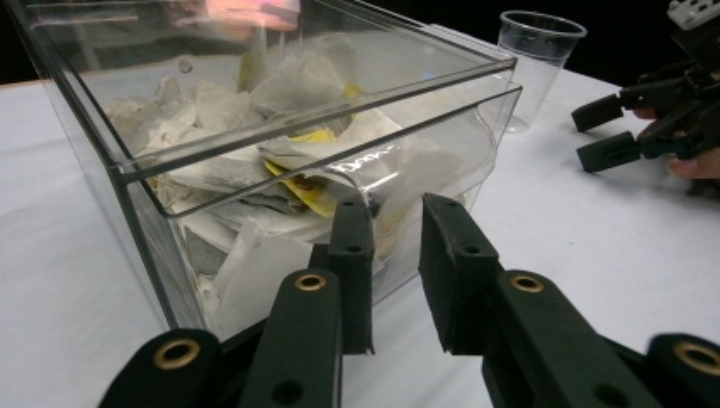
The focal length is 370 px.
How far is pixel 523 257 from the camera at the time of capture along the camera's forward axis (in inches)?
8.88

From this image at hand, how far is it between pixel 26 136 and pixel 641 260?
16.94 inches

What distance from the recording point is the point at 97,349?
0.509 feet

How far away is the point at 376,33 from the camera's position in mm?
196

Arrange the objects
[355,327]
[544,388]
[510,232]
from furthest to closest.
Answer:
[510,232]
[355,327]
[544,388]

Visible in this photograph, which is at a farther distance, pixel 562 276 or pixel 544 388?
pixel 562 276

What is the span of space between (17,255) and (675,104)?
0.472 metres

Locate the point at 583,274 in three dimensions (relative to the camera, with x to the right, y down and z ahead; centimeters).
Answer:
(13.4, 4.2, 22.0)

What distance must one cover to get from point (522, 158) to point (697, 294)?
15.0cm

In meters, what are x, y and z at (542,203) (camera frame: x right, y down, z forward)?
(0.134, -0.001, 0.271)

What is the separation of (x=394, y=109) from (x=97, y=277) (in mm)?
170

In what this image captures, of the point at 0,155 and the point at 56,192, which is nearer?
the point at 56,192

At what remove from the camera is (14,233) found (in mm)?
197

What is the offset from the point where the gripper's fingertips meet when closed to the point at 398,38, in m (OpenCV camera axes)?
(0.010, -0.092, 0.073)

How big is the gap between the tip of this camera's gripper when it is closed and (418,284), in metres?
0.097

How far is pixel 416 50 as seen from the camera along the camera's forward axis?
0.180 meters

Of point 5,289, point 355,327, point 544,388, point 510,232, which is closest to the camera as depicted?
point 544,388

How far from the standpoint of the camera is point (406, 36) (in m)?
0.183

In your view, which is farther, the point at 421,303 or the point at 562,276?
the point at 562,276

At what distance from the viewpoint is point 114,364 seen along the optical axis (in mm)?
151

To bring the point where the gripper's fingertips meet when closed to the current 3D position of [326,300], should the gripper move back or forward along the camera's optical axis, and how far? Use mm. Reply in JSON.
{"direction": "back", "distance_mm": 49}

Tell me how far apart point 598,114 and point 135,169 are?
0.407 meters

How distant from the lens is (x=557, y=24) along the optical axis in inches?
12.60

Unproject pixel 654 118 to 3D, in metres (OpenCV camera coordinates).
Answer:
(0.273, -0.080, 0.339)

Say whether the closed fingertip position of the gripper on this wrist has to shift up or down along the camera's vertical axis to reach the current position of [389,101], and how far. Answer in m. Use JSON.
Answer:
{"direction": "up", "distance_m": 0.034}

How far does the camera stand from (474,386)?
0.161 meters

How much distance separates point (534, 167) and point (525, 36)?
107 mm
